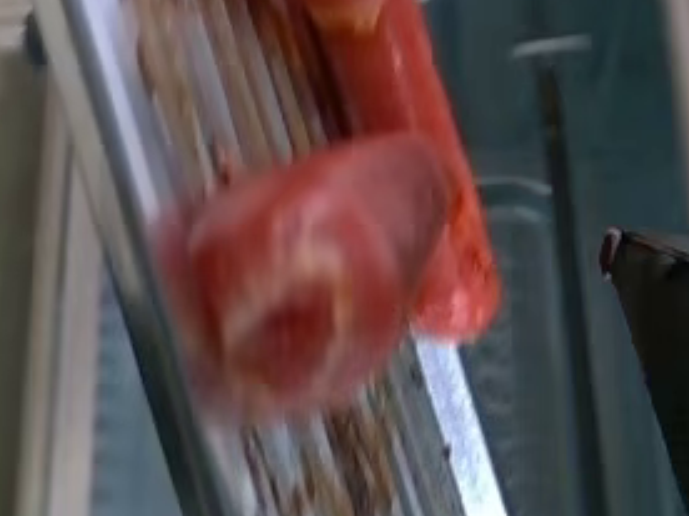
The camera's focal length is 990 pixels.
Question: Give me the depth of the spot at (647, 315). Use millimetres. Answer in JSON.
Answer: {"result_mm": 102}

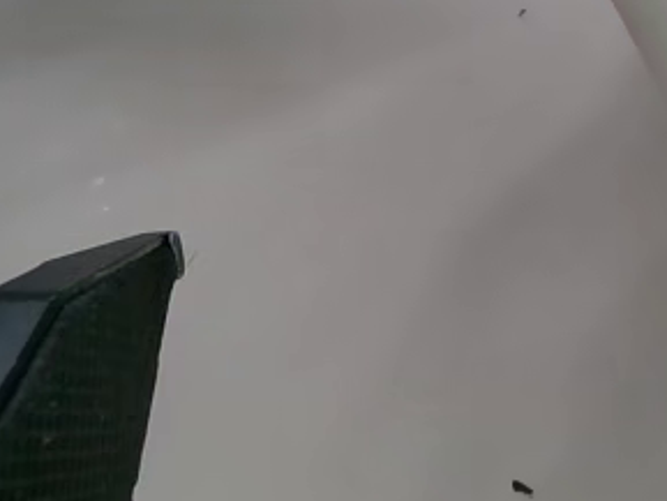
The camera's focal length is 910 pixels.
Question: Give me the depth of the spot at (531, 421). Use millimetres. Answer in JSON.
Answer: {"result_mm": 169}

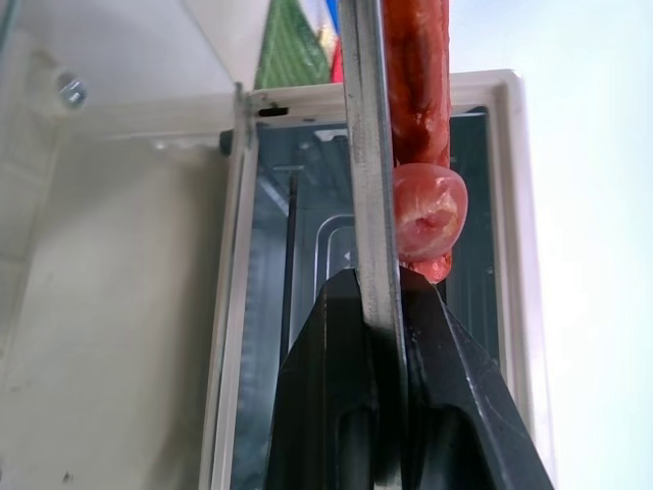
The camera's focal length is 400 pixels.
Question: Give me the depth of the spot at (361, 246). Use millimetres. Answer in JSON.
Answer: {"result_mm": 64}

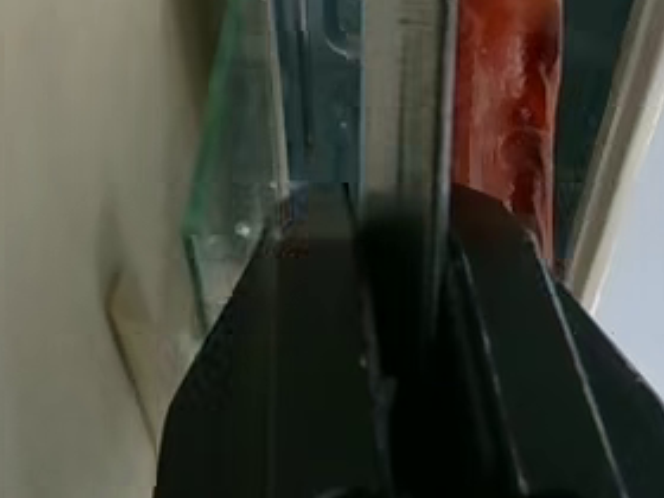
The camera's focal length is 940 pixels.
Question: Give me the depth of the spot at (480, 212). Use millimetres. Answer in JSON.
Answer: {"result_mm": 78}

